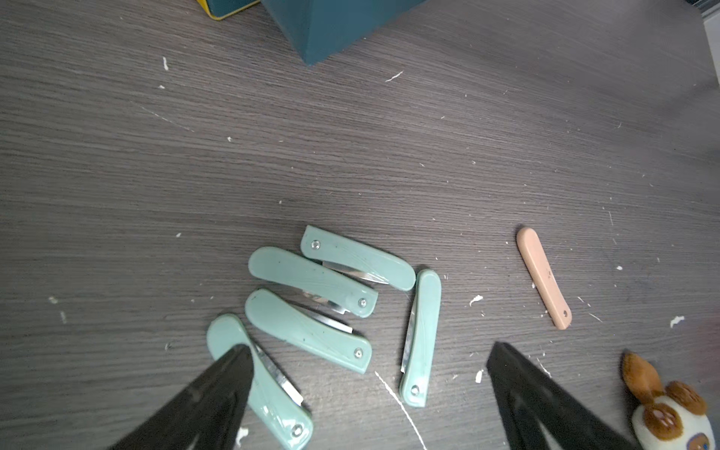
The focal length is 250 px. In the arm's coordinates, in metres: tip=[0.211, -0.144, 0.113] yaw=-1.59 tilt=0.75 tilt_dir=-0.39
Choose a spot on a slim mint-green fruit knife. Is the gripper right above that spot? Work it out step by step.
Slim mint-green fruit knife: at (286, 321)
Spot straight below the gripper: (324, 320)
Error right in the picture ≈ -0.027 m
Error up in the picture ≈ 0.001 m
Picture right, in the arm's axes = (cos(yaw), sin(yaw)) = (cos(-1.59), sin(-1.59)) = (-0.019, -1.000)
Picture up, in the arm's axes = (-sin(yaw), cos(yaw)) = (1.000, -0.019)
Move = error right × picture right + error up × picture up = -0.027 × (-0.019, -1.000) + 0.001 × (1.000, -0.019) = (0.002, 0.027) m
Target = tip + move = (0.211, -0.144) + (0.002, 0.027) = (0.213, -0.117) m
Length of the move = √(0.002² + 0.027²) = 0.027 m
Lined up (within 0.02 m)? 0.027 ≥ 0.02, so no
